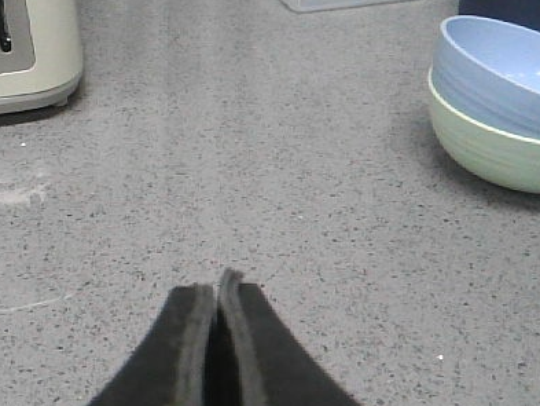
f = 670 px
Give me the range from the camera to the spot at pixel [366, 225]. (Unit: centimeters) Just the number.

40.7

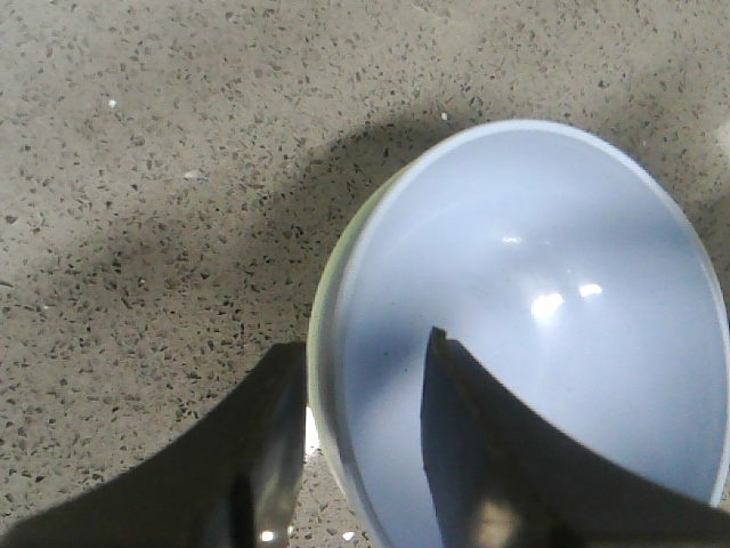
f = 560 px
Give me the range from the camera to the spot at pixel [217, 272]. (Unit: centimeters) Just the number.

20.3

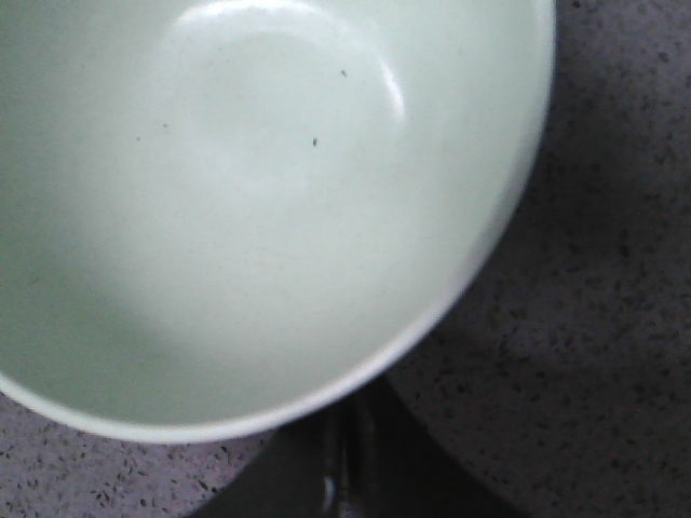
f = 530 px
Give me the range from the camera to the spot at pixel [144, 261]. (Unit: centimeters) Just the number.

13.1

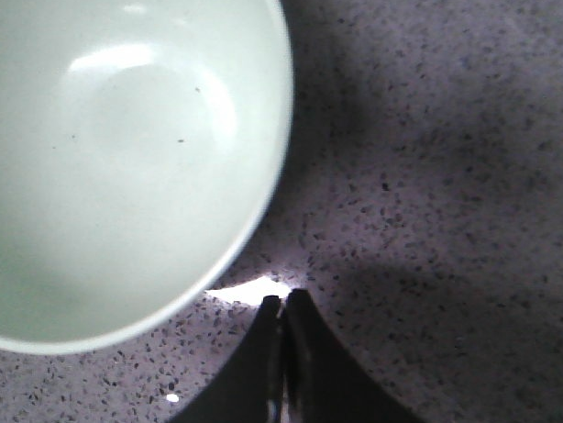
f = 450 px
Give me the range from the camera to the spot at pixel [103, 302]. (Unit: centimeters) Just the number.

13.4

